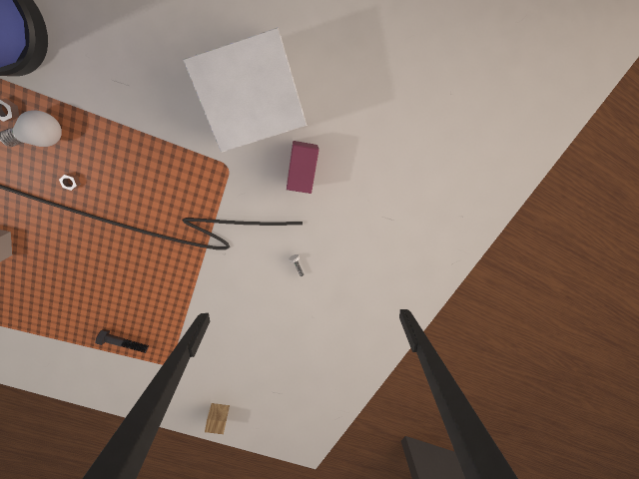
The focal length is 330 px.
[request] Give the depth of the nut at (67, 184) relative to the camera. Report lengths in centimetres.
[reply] 38.1
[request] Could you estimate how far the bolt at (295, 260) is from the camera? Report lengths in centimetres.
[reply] 42.8
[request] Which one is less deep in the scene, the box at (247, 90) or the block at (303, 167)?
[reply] box
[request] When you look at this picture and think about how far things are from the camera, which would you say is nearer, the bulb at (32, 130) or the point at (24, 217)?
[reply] bulb at (32, 130)
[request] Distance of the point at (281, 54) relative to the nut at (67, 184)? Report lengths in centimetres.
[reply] 29.1
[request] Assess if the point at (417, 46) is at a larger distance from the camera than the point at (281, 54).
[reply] yes
